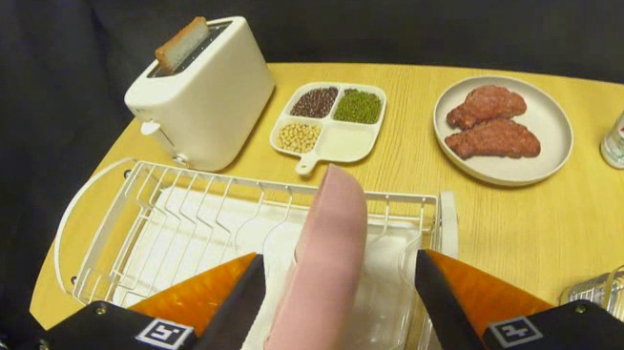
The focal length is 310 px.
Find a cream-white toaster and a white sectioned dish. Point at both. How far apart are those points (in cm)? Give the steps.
Cream-white toaster: at (203, 99), depth ≈ 35.8 cm
White sectioned dish: at (329, 123), depth ≈ 44.0 cm
Offset across the image ≈ 15.6 cm
Depth offset = 44.0 − 35.8 = 8.2 cm
Total distance = √(offset across the image² + depth offset²) = √(15.6² + 8.2²) = 17.6 cm
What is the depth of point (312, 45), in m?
0.59
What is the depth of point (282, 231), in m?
0.33
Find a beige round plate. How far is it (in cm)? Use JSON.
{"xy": [550, 141], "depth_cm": 36.2}
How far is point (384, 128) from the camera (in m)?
0.44
